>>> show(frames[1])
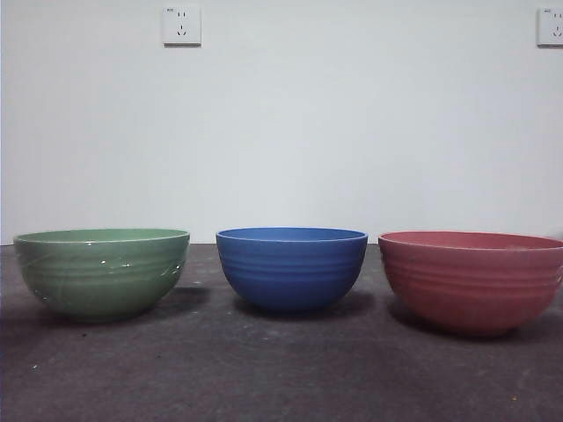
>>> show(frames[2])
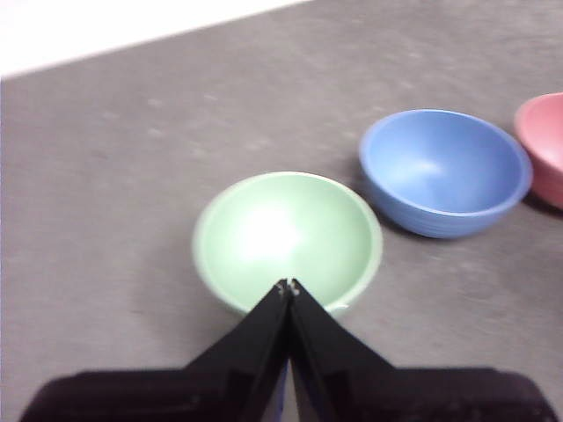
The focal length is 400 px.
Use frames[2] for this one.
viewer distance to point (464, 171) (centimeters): 42.9
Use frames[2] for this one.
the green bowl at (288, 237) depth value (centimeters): 39.6
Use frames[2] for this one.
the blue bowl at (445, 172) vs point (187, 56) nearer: blue bowl at (445, 172)
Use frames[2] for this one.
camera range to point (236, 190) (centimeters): 36.4
